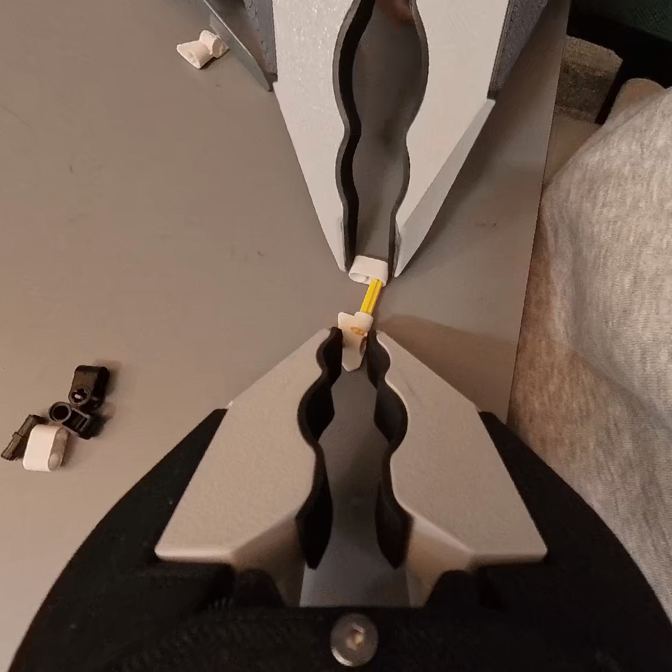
i need the depth for point x=137, y=196
Tell me briefly. About 6.9 in.
How distant is point x=137, y=196 from point x=62, y=552? Tell me briefly. Around 5.4 in.
What's the distance to point x=620, y=293 from the camera position? Answer in a sentence. Point x=620, y=293 sits about 5.2 in away.
Which sits further from the lens, point x=318, y=106 or point x=82, y=309? Tell me briefly. Probably point x=82, y=309.
Where along the depth axis is point x=60, y=364, counting from the camera? Tell me briefly. Roughly 6.0 in.
